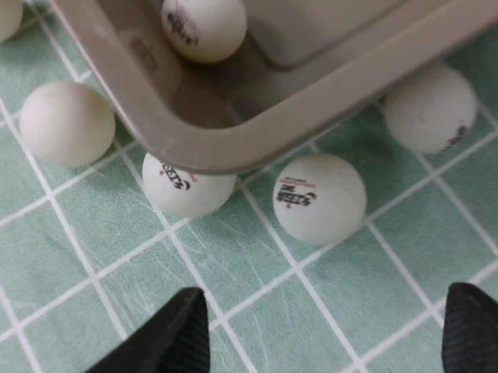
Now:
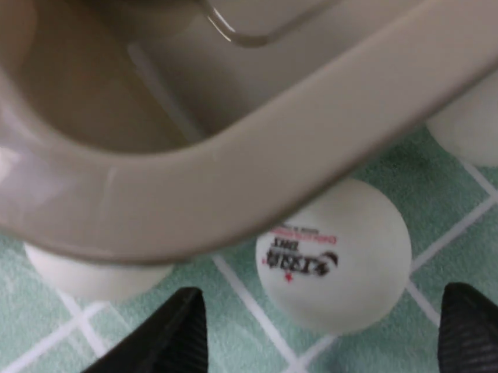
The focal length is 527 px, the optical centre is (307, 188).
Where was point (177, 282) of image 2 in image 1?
[227, 214]
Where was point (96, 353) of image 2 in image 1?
[177, 250]
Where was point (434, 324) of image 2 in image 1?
[385, 250]
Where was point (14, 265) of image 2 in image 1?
[131, 197]
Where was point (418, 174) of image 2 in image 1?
[385, 157]
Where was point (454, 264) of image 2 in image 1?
[401, 215]
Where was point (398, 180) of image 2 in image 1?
[371, 160]
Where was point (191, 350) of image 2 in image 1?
on the gripper
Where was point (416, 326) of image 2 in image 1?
[372, 251]
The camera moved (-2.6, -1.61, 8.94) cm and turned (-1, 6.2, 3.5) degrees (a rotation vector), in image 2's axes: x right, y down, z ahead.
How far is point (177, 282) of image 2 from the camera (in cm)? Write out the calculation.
In image 1: (227, 214)
Lens distortion: small
Corrected for the turn = (227, 214) rotated by (1, -6.2, -3.5) degrees = (169, 212)
Disparity in y = 212 - 282 = -70 px
Pixels from centre = 212 - 188 = 24 px
Depth = (focal length * move down - pixels from centre * move ahead) / disparity = (527 * (-1.61) - 24 * 8.94) / (-70) = (-848.47 - 214.56) / (-70) = -1063.03 / (-70) = 15.2 cm
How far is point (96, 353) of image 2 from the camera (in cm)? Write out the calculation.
In image 1: (177, 250)
Lens distortion: small
Corrected for the turn = (177, 250) rotated by (1, -6.2, -3.5) degrees = (119, 252)
Disparity in y = 252 - 353 = -101 px
Pixels from centre = 252 - 188 = 64 px
Depth = (focal length * move down - pixels from centre * move ahead) / disparity = (527 * (-1.61) - 64 * 8.94) / (-101) = (-848.47 - 572.16) / (-101) = -1420.63 / (-101) = 14.1 cm
